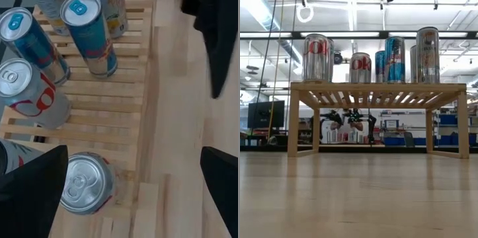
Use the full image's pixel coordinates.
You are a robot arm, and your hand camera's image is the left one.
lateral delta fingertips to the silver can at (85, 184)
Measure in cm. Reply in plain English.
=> The lateral shift required before the jaws line up with the silver can at (85, 184) is 4.4 cm left.
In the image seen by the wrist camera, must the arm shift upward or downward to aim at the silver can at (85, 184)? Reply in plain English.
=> To point straight at the silver can at (85, 184), the robot's hand shifts in its camera picture down.
